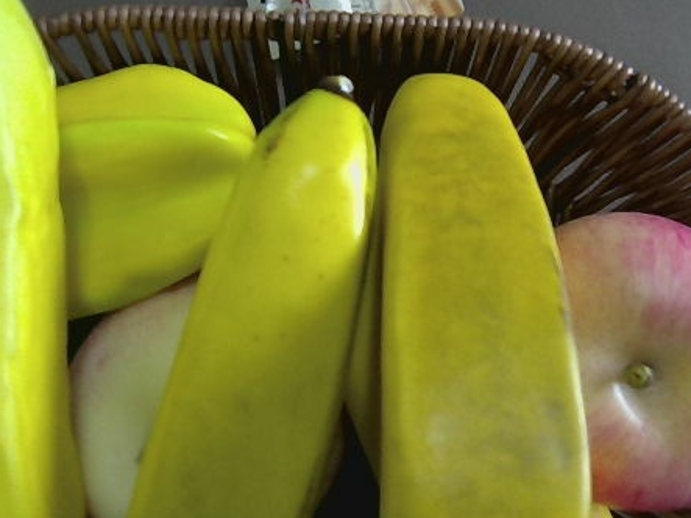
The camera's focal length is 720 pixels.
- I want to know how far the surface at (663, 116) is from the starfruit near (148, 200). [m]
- around 0.148 meters
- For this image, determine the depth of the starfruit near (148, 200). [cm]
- around 18.9 centimeters
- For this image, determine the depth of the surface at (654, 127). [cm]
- around 21.1 centimeters
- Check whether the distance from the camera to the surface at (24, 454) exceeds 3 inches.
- yes
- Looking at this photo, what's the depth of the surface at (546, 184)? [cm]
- around 24.3 centimeters
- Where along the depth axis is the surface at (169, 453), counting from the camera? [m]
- around 0.148 meters
